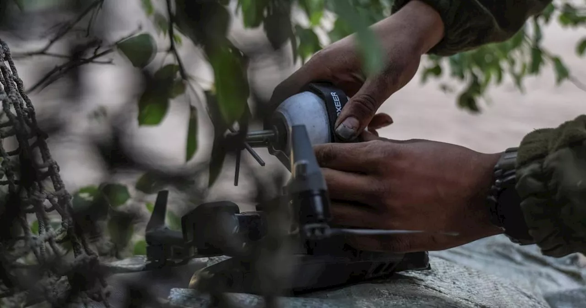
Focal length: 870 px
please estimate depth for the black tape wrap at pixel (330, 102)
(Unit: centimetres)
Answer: 68.0 cm
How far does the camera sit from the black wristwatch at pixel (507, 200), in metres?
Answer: 0.624 m
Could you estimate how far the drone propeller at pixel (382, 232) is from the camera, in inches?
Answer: 20.6 in
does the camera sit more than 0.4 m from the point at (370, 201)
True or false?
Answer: true
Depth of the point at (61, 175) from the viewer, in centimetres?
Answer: 40.3 cm
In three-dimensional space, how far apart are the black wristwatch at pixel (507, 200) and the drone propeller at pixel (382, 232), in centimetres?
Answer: 14.3 cm
